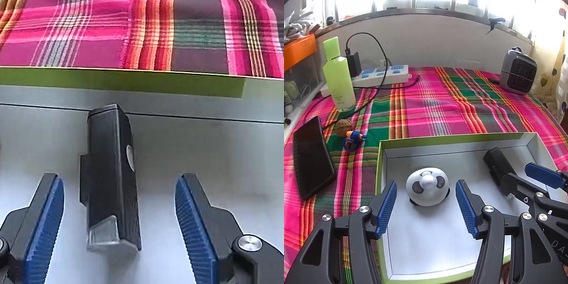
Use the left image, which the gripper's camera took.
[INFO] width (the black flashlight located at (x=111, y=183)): 2.4 cm
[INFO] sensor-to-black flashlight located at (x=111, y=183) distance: 12.9 cm
